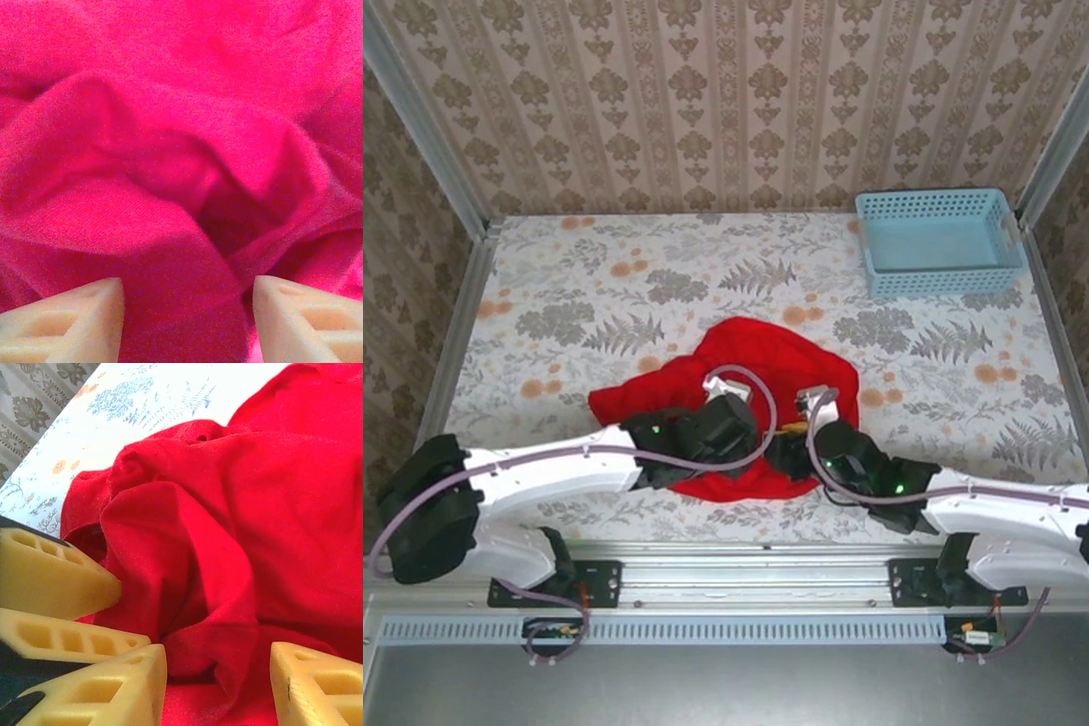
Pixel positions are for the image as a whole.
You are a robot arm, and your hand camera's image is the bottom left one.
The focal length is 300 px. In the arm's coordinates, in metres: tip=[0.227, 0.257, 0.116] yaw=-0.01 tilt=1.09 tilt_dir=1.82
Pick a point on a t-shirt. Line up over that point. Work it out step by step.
T-shirt: pixel (288, 507)
Going straight down, the gripper lands at: (289, 690)
Offset right in the picture ≈ 0.022 m
Offset up in the picture ≈ 0.097 m
Picture right, in the arm's axes = (cos(yaw), sin(yaw)) = (cos(-0.01), sin(-0.01)) = (1.000, -0.010)
Picture up, in the arm's axes = (-sin(yaw), cos(yaw)) = (0.010, 1.000)
Move = offset right × picture right + offset up × picture up = 0.022 × (1.000, -0.010) + 0.097 × (0.010, 1.000) = (0.023, 0.097) m
Target = tip + move = (0.227, 0.257) + (0.023, 0.097) = (0.250, 0.354) m
Distance to move = √(0.023² + 0.097²) = 0.100 m
Already lined up (within 0.02 m)? 0.100 ≥ 0.02, so no
